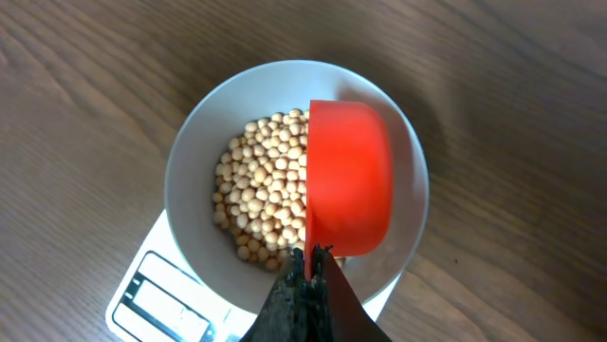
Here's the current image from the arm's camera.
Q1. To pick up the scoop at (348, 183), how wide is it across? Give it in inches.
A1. 1.1 inches

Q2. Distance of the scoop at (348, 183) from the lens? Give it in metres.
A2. 0.095 metres

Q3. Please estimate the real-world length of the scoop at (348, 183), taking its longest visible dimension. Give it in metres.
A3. 0.052 metres

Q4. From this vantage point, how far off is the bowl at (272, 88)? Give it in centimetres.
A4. 16.3 centimetres

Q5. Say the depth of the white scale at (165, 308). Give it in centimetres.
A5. 19.8 centimetres

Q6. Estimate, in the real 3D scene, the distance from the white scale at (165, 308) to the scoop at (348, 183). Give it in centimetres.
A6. 16.8 centimetres

